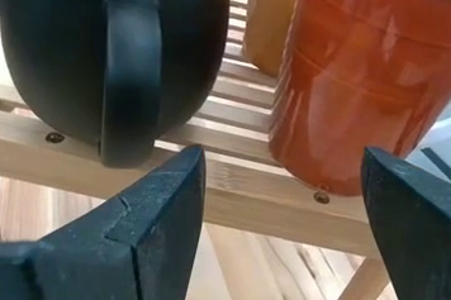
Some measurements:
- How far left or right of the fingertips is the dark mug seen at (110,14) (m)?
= left: 0.059
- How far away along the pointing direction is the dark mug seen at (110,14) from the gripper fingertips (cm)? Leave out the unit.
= 4.9
